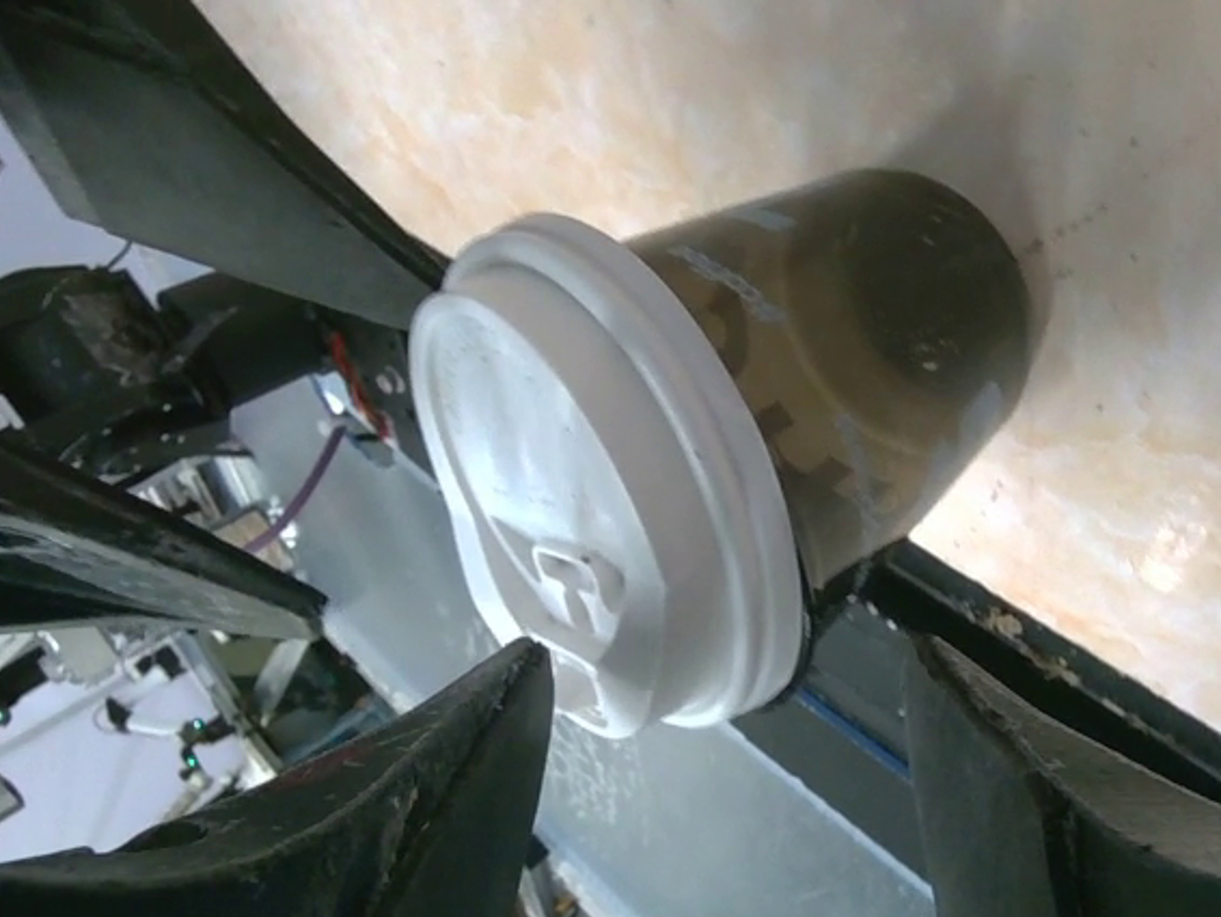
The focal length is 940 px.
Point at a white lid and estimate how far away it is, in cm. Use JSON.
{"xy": [594, 447], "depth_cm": 12.4}
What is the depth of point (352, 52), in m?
0.332
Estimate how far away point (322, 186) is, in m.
0.151
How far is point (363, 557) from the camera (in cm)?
68.3
